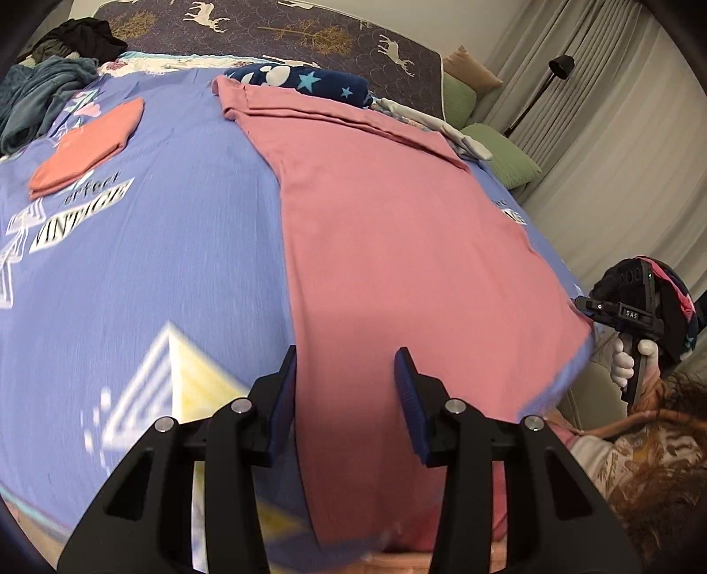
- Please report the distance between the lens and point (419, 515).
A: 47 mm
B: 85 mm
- B
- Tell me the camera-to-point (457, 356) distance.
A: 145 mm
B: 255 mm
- A
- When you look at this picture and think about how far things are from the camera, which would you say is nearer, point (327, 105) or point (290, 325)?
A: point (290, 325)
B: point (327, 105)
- A
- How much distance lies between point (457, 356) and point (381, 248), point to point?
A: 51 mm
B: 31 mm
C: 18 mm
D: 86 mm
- D
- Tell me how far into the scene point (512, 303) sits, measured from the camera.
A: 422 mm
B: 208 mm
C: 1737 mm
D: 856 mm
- B
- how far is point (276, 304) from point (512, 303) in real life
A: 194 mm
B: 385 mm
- A
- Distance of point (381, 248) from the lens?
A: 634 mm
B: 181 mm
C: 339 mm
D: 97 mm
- B
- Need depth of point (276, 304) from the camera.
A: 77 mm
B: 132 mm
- B
